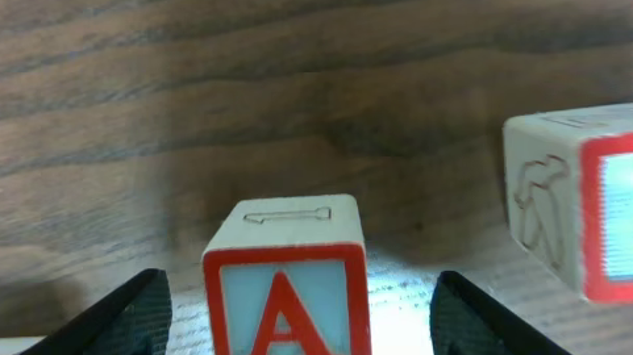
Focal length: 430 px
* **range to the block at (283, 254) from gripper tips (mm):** 25
